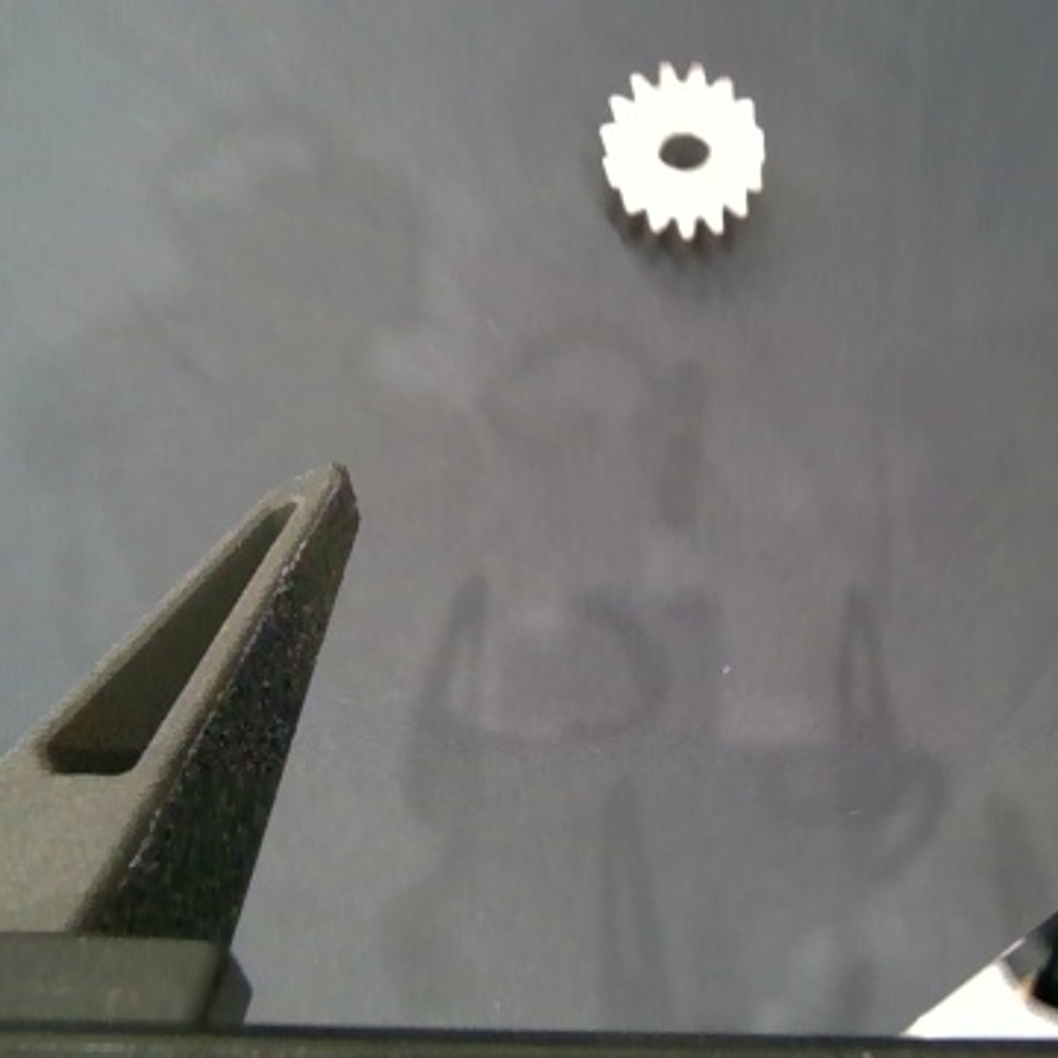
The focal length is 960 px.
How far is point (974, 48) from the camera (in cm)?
28.0
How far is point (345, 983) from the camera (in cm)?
25.3
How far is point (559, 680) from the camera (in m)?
0.262
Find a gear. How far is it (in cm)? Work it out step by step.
Location: (683, 136)
Endpoints: (681, 80), (681, 239)
Size in the image = 239 - 80 = 159 px
Actual size ≈ 4.2 cm
Distance from the camera = focal length * actual size / size in the image = 960 * 4.2 / 159 = 25.4 cm
